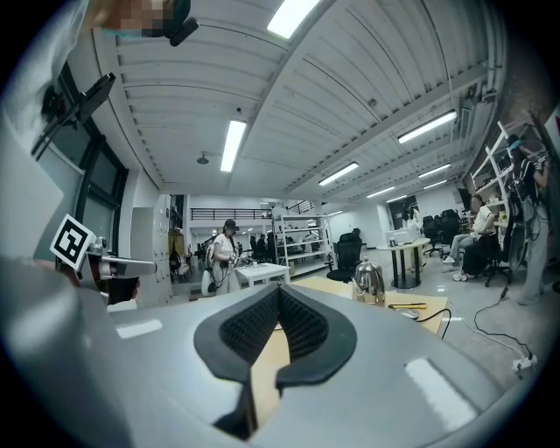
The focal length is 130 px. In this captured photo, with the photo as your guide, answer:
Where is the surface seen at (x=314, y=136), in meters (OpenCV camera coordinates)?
(0.555, -1.443, 2.082)

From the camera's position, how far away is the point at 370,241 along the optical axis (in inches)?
171.21

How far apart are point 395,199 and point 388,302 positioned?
5.30 meters

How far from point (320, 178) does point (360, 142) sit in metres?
1.65

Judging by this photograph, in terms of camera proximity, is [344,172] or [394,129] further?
[344,172]

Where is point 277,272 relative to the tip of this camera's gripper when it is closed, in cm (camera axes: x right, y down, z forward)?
(-5.8, 61.6, 146.6)

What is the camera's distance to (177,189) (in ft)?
9.15

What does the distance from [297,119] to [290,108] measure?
22.6 centimetres

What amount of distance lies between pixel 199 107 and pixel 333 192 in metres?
4.46

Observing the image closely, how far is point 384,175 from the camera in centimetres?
353.6

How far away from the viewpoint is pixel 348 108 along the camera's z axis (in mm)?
1484

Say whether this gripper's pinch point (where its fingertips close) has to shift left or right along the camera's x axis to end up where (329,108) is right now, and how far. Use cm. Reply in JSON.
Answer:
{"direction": "right", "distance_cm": 66.3}

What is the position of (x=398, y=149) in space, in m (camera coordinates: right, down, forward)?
(2.729, -1.646, 2.312)

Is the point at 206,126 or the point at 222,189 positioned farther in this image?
the point at 222,189

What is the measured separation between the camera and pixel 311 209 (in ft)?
17.30

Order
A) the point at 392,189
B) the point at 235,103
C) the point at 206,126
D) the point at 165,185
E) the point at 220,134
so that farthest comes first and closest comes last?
the point at 392,189 > the point at 165,185 > the point at 220,134 > the point at 206,126 > the point at 235,103

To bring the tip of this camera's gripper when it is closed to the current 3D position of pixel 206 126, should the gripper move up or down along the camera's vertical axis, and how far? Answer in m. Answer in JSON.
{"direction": "up", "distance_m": 1.392}

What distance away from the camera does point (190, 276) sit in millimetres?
3053

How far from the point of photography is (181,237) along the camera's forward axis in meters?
3.02

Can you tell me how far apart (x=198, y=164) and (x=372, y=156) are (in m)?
3.90

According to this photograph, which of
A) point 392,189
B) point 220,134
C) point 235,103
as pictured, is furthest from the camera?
point 392,189

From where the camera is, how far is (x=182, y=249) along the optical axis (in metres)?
2.97

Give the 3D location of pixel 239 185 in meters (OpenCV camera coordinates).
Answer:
(-1.228, -0.925, 3.558)

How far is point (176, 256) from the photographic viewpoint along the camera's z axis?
2.79 m

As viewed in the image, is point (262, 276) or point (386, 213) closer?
point (262, 276)

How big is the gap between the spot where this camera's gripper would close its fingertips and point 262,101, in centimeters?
182.9

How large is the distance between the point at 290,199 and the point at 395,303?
4119 mm
